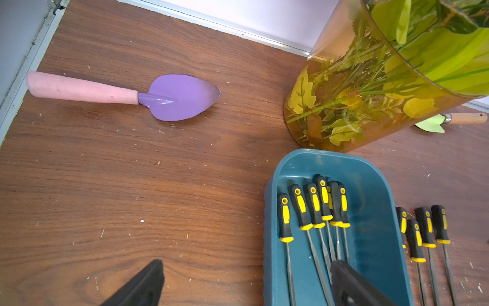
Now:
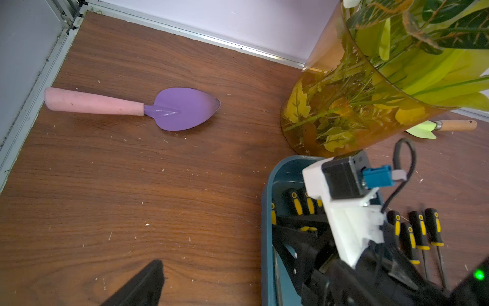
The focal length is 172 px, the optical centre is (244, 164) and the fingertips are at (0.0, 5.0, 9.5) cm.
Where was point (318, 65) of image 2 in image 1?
[324, 53]
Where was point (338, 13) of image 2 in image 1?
out of view
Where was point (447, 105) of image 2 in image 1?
[471, 94]
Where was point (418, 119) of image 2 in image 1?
[429, 112]
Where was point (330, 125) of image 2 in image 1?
[336, 117]
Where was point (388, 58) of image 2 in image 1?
[404, 41]
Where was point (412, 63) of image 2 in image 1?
[430, 47]
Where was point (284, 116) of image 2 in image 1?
[288, 107]
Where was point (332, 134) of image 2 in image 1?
[338, 126]
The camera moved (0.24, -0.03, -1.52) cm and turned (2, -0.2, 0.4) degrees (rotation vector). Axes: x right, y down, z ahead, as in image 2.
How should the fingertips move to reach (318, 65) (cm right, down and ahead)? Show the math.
Same point in image 1: (324, 53)
Lens distortion: small
Without the rotation = (324, 53) rotated by (-2, 0.2, -0.4) degrees = (322, 61)
Shift in x = 322 - 318 = 4 px, too small to triangulate
Depth ≈ 21.8 cm
Right of the camera ≈ 9.4 cm
Down from the camera ≈ -11.9 cm
From the fingertips = (right, down, depth) - fingertips = (9.4, -11.9, 21.8) - (0.0, 5.0, 9.5) = (9.4, -16.9, 12.3) cm
Between the fingers? no
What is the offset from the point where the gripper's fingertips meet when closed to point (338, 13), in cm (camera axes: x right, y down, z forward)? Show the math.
Same point in image 1: out of view, so can't triangulate
Depth ≈ 17.5 cm
Right of the camera ≈ 9.6 cm
Down from the camera ≈ -14.5 cm
From the fingertips = (right, down, depth) - fingertips = (9.6, -14.5, 17.5) - (0.0, 5.0, 9.5) = (9.6, -19.5, 8.0) cm
Between the fingers? no
